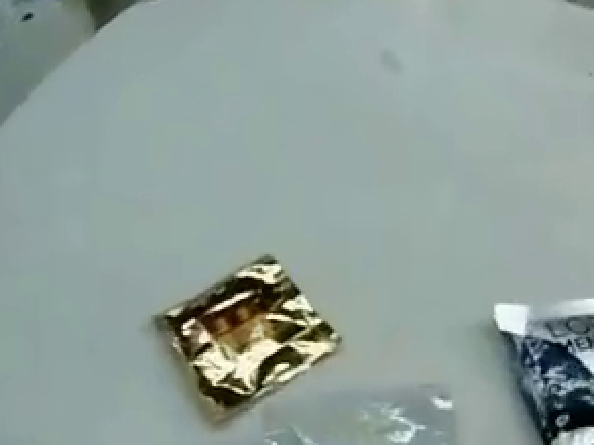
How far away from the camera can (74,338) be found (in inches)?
7.19

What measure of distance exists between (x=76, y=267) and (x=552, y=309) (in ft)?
0.805

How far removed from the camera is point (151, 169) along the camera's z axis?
27.8 centimetres

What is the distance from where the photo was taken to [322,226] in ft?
0.719

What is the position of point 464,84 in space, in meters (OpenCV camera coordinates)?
(0.141, -0.129, 0.349)

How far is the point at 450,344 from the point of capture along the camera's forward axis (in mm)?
161

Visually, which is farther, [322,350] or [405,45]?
[405,45]

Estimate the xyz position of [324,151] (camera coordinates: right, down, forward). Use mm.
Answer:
(16, -46, 272)

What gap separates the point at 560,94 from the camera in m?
0.348

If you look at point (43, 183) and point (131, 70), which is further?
point (131, 70)

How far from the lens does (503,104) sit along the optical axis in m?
0.322

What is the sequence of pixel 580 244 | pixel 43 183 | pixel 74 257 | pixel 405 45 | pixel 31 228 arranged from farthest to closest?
pixel 405 45, pixel 43 183, pixel 31 228, pixel 74 257, pixel 580 244

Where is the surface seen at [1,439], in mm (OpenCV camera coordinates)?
(-142, 86, 145)

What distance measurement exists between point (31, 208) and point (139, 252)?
125 millimetres

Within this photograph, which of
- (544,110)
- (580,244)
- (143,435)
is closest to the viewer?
(143,435)

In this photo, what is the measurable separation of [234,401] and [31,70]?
2627 millimetres

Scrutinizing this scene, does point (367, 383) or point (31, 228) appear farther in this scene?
point (31, 228)

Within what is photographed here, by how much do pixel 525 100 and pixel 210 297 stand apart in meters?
0.309

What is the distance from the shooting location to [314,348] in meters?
0.165

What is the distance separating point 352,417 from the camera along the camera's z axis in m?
0.143

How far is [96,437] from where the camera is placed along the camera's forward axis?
14.4 centimetres

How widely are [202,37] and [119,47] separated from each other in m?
0.142

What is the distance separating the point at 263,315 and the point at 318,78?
25.0cm
